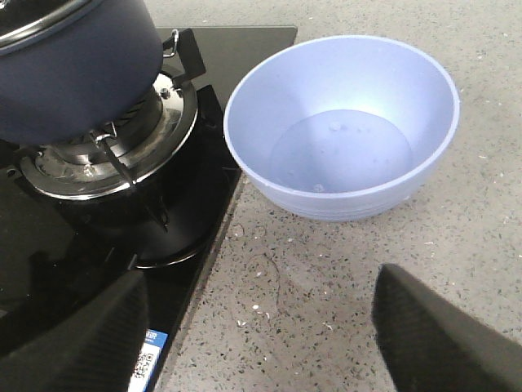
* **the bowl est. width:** 5.5 in
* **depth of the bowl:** 13.1 in
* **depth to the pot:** 10.3 in
